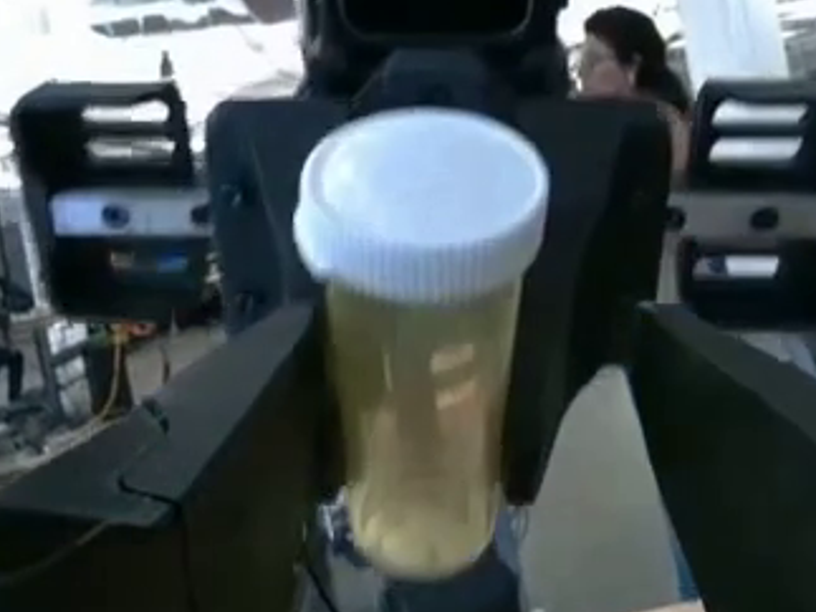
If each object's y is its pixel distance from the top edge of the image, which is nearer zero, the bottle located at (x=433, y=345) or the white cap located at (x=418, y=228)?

the white cap

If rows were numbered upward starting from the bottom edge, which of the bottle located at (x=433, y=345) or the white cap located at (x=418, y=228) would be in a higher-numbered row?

the white cap

